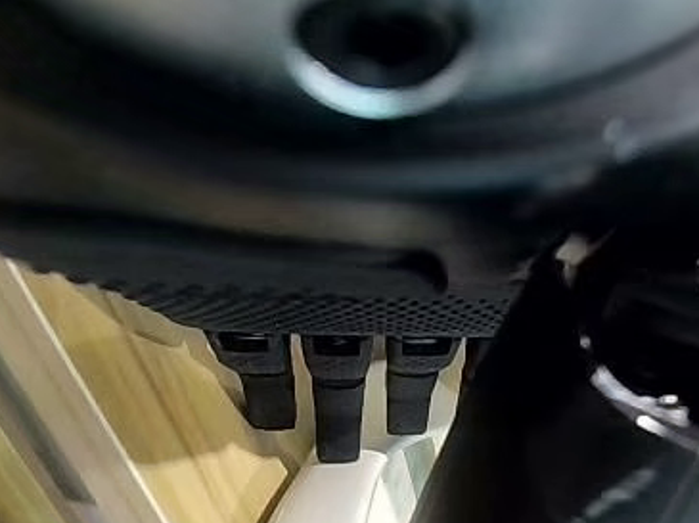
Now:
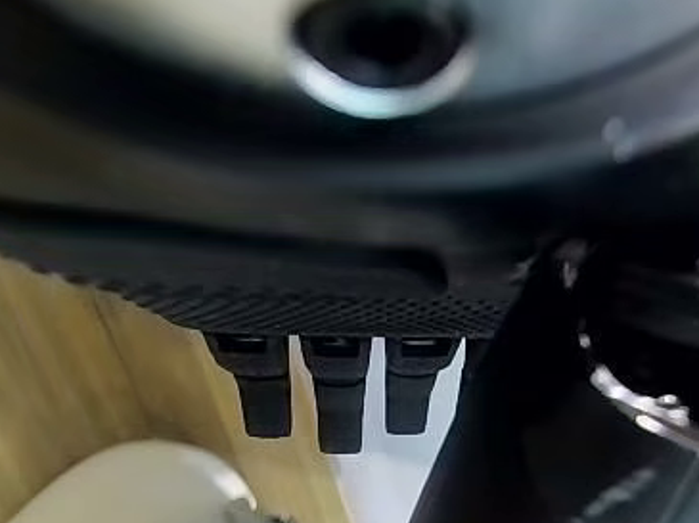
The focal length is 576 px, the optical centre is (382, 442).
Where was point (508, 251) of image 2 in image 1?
on the gripper
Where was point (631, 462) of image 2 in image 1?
on the gripper
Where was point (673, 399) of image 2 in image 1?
on the gripper
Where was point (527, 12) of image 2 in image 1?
on the gripper
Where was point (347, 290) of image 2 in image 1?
on the gripper
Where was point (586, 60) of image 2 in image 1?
on the gripper
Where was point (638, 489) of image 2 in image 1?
on the gripper
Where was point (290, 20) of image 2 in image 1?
on the gripper
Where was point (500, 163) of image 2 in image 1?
on the gripper
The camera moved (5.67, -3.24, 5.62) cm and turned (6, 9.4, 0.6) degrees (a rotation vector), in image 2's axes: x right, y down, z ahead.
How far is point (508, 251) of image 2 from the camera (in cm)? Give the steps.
Match in image 1: it moves with the camera, so can't triangulate
Depth by eye ≈ 5.6 cm
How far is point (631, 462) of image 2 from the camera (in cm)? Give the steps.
Match in image 1: it moves with the camera, so can't triangulate
Depth by eye ≈ 4.4 cm
